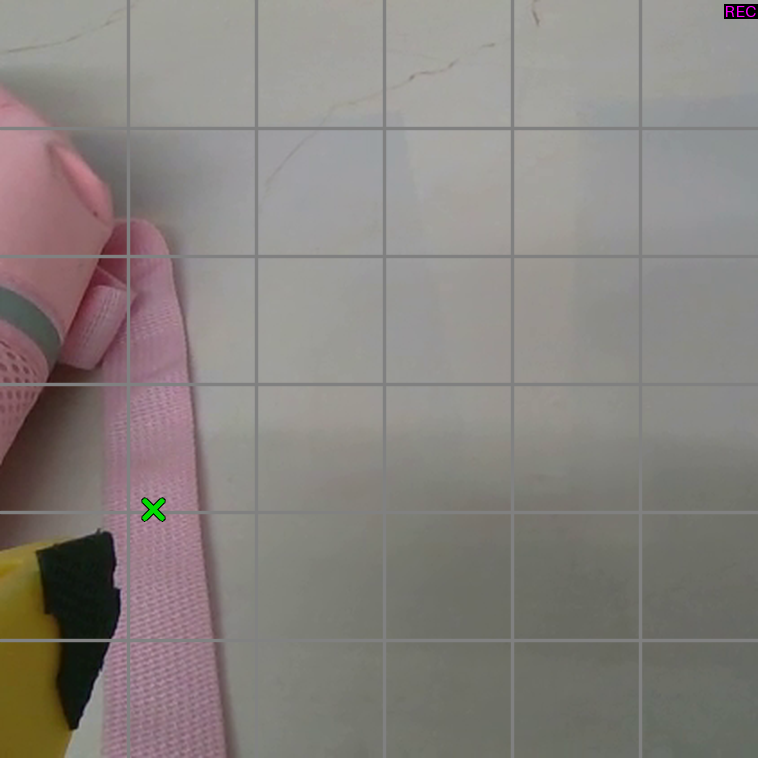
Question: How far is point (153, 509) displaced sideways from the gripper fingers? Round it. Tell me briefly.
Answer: For point (153, 509): 8 centimeters to the left.

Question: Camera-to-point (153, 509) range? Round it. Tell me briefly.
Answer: Roughly 18 centimeters from the viewpoint.

